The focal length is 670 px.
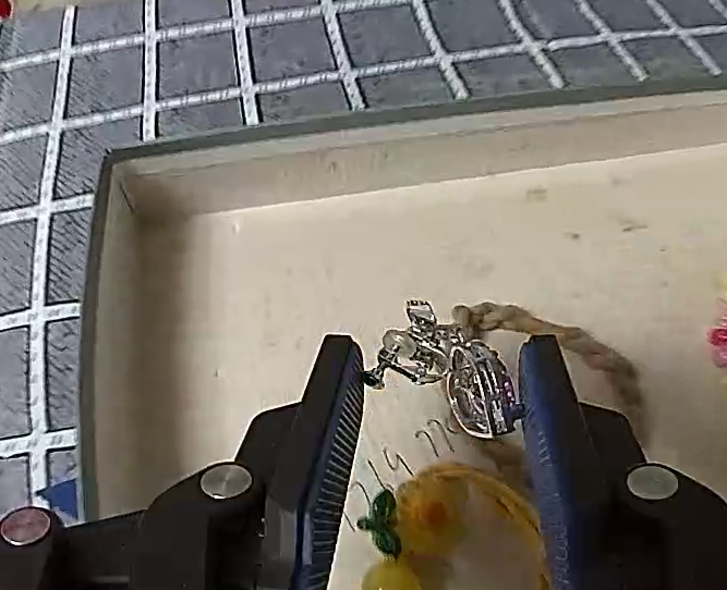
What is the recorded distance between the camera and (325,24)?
26.8 cm

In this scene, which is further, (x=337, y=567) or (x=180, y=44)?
(x=180, y=44)

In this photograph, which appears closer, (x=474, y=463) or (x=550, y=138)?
(x=474, y=463)

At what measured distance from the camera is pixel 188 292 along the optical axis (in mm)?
195

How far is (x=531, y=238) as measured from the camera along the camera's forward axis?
0.669 ft

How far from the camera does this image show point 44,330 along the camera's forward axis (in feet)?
0.629

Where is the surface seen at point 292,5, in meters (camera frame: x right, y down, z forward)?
(-0.033, -0.124, 0.273)

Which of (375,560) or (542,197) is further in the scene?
(542,197)

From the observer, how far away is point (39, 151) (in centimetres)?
23.1

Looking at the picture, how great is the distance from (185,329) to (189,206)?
40 millimetres

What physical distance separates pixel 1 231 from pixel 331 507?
18.0 centimetres

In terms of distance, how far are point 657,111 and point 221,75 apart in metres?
0.167

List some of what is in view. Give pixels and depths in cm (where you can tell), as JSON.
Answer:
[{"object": "braided bracelet", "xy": [571, 348]}, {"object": "yellow bracelet", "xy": [468, 582]}, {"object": "cream tray", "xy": [173, 267], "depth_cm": 19.9}]

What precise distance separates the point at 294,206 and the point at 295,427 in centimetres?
12.7

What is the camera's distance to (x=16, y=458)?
0.171 meters

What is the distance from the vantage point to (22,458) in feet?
0.560

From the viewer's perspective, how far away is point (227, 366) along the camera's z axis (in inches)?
7.23

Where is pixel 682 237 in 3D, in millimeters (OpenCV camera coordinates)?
(104, -16, 202)
